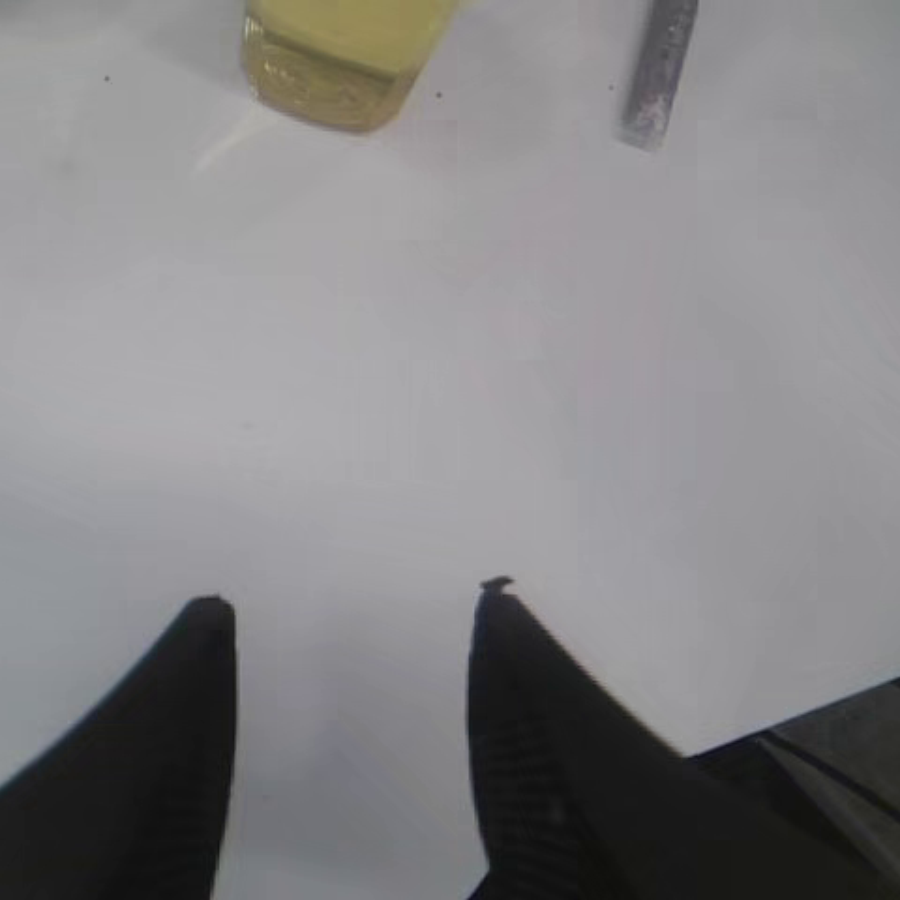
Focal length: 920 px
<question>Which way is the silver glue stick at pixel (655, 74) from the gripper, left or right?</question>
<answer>right</answer>
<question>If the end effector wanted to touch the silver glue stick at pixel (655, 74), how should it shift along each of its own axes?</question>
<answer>11.2 centimeters right, 6.9 centimeters up and 26.3 centimeters forward</answer>
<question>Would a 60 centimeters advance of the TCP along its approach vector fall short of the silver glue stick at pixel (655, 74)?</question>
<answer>no</answer>
